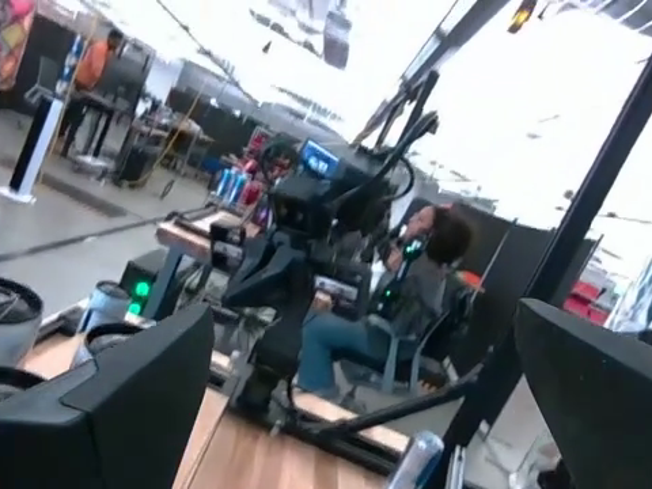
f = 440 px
Need the farther of the spot at pixel (143, 185) and the spot at pixel (410, 325) from the camera. Answer in a sentence.

Of the spot at pixel (143, 185) and the spot at pixel (410, 325), the one with the larger depth is the spot at pixel (143, 185).

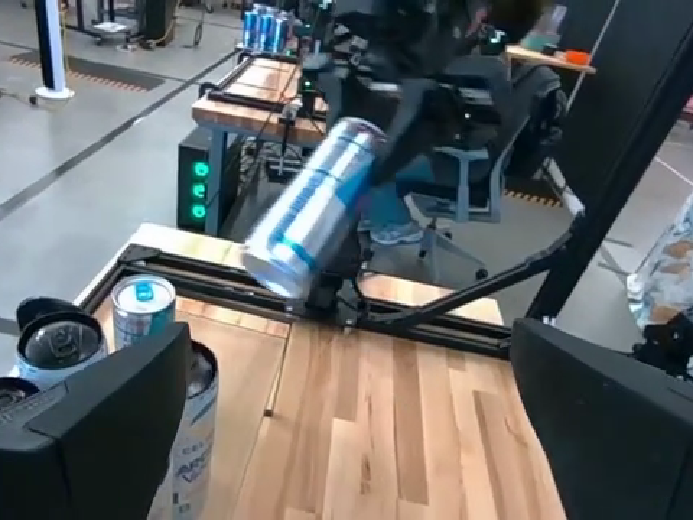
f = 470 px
Need the farther of the spot at pixel (384, 458) and the spot at pixel (529, 165) from the camera. Answer in a sentence.

Of the spot at pixel (384, 458) and the spot at pixel (529, 165), the one with the larger depth is the spot at pixel (529, 165).

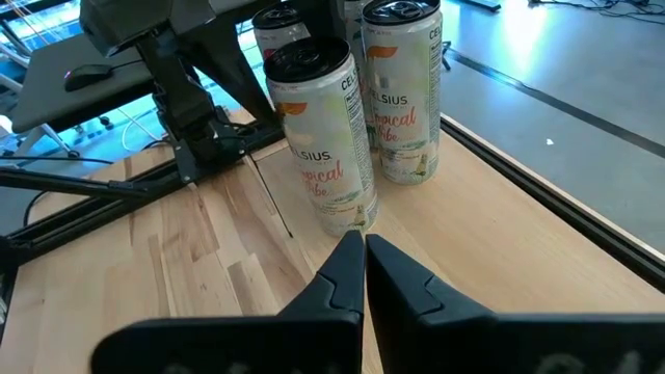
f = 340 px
Need the farther of the spot at pixel (169, 199) and the spot at pixel (262, 115) from the camera. Answer in a sentence.

Of the spot at pixel (169, 199) and the spot at pixel (262, 115), the one with the larger depth is the spot at pixel (169, 199).

